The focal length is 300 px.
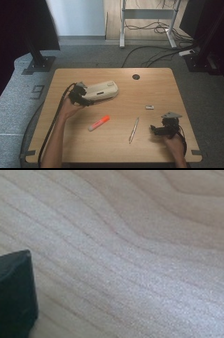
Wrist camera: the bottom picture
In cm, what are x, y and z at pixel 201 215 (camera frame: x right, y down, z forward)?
(3.4, -1.5, 11.0)

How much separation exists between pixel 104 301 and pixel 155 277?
0.02 meters

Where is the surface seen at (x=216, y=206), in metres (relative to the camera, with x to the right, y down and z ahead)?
(0.041, -0.019, 0.110)

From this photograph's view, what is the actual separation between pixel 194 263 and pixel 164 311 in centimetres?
2.0

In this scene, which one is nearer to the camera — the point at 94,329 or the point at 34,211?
the point at 94,329

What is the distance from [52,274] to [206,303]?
2.12 inches

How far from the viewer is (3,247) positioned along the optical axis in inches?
4.53

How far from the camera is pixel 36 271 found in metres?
0.11

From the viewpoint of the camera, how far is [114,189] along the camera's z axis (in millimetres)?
120

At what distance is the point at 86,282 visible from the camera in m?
0.10

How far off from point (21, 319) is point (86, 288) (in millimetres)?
28

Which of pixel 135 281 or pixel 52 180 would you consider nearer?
pixel 135 281

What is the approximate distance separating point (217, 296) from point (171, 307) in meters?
0.02

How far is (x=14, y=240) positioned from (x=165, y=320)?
0.206ft

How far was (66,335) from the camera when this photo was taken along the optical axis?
0.10 m

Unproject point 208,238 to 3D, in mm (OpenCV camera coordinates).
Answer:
(35, -5, 105)

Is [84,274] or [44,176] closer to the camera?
[84,274]

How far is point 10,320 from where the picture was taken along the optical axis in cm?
7.6

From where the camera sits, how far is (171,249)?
4.15 inches

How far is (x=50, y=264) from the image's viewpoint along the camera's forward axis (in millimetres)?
109

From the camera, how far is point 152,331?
9.5cm
